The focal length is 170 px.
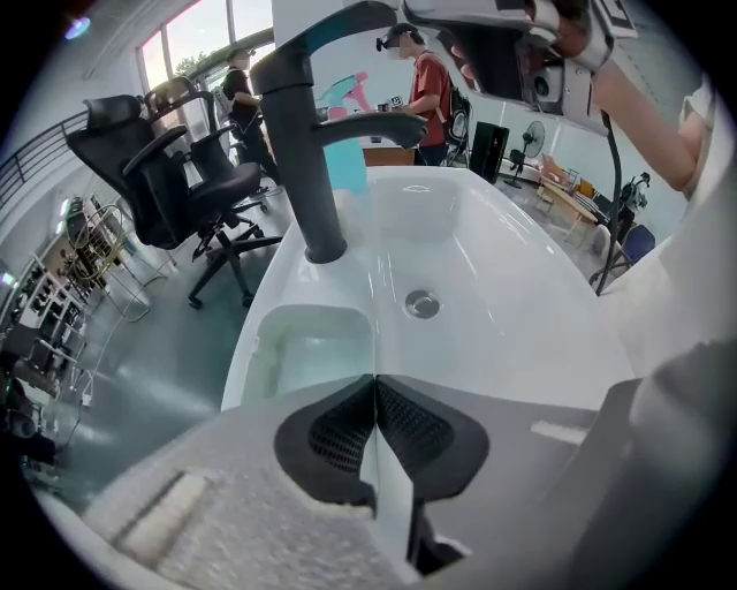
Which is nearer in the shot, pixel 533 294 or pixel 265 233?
pixel 533 294

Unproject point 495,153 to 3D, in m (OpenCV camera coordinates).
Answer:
(1.996, -2.209, 1.985)

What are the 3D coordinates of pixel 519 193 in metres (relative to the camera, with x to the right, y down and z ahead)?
(2.502, -1.660, 2.156)

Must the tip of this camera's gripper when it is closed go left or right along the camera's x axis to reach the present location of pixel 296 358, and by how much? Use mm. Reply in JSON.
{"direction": "left", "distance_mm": 68}

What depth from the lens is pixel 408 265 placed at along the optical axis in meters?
0.34

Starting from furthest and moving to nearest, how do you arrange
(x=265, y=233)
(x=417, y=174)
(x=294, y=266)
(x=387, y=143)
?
(x=265, y=233), (x=387, y=143), (x=417, y=174), (x=294, y=266)

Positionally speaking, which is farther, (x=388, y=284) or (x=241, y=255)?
(x=241, y=255)

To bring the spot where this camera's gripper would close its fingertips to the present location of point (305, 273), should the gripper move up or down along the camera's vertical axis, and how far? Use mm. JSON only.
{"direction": "up", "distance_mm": 71}

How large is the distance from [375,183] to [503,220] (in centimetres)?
27.4

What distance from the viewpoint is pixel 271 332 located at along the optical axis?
12.6 cm

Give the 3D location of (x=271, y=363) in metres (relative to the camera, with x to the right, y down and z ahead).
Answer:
(-0.077, 0.056, 0.119)

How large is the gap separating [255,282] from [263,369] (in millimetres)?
865

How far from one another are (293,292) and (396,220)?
0.998 ft

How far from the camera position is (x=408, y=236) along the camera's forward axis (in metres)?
0.38

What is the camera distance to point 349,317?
136mm

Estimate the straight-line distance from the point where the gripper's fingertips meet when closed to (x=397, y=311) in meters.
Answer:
0.18

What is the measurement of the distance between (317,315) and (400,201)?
339 millimetres

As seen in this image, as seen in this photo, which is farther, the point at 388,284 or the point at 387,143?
the point at 387,143

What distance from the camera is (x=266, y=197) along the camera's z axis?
1.60 metres

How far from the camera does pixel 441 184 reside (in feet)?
1.17

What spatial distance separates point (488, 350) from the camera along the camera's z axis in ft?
0.76

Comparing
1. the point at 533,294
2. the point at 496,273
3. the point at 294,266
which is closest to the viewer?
the point at 294,266

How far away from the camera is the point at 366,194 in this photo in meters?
0.30

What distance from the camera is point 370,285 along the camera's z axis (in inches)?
6.20

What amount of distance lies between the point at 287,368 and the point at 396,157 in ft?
3.67

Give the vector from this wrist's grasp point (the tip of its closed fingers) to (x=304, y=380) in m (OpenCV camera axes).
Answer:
(-0.058, 0.014, 0.008)
